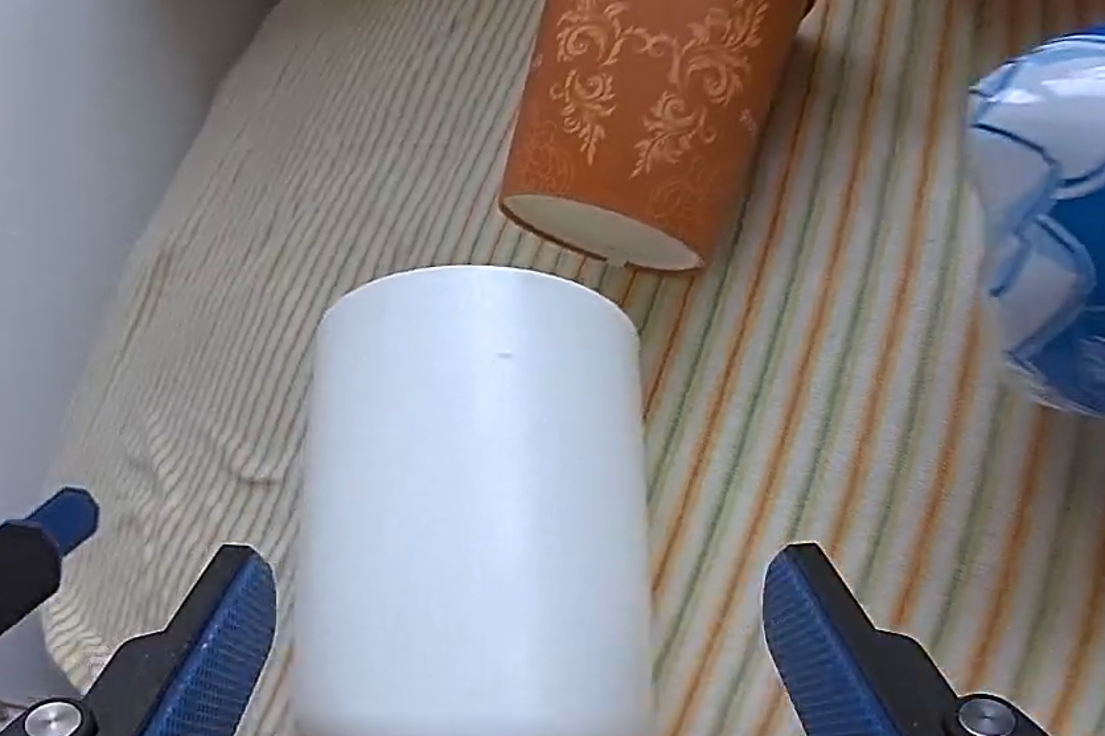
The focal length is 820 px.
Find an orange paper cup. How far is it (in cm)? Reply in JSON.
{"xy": [654, 69], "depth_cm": 16.8}
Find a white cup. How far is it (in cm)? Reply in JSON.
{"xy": [477, 533], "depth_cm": 12.5}
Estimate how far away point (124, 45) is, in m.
0.52
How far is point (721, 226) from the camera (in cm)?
18.5
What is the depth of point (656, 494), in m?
0.18
